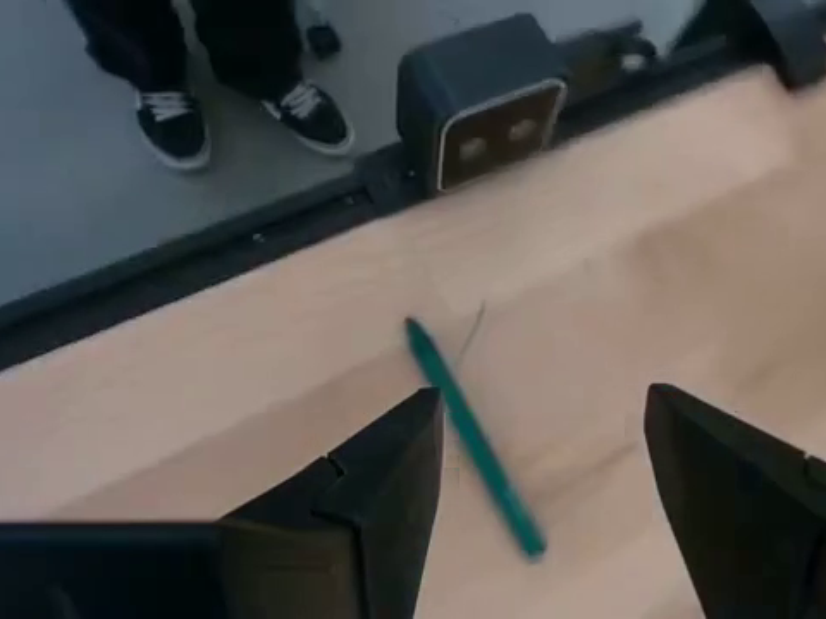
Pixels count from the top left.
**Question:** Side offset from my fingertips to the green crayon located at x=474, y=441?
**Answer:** Around 0.016 m to the left.

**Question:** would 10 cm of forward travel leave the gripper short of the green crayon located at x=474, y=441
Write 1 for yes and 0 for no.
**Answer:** 0

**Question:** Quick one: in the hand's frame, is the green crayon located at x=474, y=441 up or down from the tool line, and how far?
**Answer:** Move 0.048 m down.

